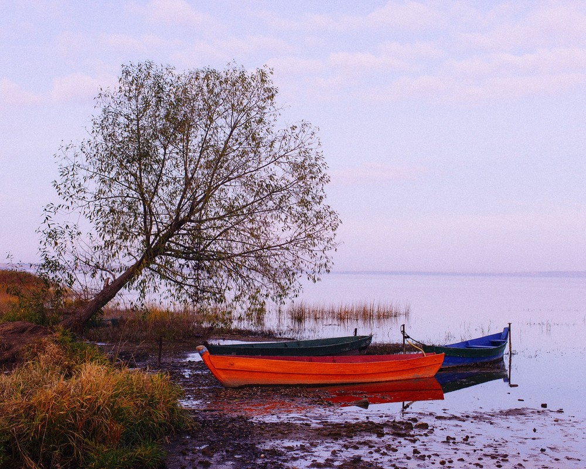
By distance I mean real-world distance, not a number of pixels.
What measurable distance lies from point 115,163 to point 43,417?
8.83 meters

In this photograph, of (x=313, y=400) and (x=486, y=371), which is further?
(x=486, y=371)

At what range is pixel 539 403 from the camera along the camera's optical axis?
14.1m

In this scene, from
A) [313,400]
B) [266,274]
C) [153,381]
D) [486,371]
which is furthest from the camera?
[486,371]

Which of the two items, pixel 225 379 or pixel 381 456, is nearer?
pixel 381 456

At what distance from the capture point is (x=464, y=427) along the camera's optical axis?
1101cm

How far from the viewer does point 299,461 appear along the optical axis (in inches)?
320

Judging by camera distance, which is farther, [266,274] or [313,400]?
[266,274]

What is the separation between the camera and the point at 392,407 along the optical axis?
42.4ft

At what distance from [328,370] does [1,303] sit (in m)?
16.8

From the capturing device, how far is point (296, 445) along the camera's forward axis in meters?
8.95

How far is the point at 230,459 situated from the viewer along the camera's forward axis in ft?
26.4

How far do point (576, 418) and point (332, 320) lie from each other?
2167 cm

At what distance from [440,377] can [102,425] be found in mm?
12688

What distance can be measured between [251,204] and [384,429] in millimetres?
7395

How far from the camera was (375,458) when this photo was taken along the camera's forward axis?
837 cm

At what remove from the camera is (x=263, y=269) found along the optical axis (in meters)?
15.6

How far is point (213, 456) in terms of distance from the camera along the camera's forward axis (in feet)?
26.6

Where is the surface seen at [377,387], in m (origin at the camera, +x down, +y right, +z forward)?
(4.28, 2.38, 15.30)

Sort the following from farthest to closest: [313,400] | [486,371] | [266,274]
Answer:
[486,371] → [266,274] → [313,400]

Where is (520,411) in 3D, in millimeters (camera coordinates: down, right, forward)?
(4196, 5389, 12914)

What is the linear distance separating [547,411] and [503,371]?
236 inches

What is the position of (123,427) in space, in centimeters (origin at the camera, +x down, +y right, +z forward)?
(272, -239, 771)
